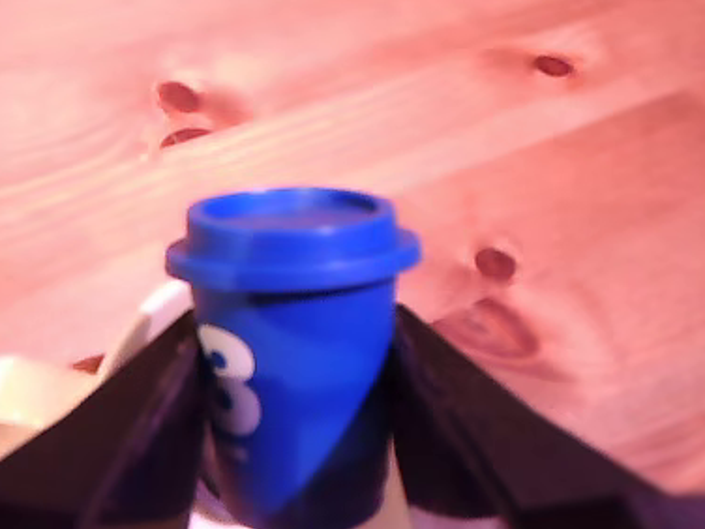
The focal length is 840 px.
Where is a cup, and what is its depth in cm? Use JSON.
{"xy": [287, 269], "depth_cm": 10.2}
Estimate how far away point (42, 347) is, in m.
0.253
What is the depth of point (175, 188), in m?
0.292
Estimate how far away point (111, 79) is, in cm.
31.0
